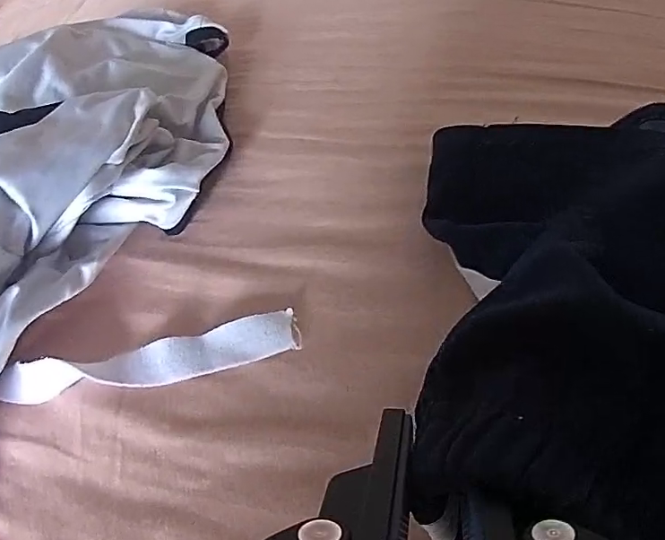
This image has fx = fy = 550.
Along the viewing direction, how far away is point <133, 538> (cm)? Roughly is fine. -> around 16 cm
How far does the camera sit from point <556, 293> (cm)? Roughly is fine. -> around 12 cm
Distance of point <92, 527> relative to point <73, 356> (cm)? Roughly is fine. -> around 7 cm
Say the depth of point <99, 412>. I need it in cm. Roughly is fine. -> around 19 cm
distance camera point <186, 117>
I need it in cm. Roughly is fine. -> around 26 cm
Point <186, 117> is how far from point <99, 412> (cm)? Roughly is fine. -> around 14 cm
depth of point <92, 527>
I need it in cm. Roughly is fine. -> around 16 cm
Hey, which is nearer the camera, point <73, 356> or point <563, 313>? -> point <563, 313>
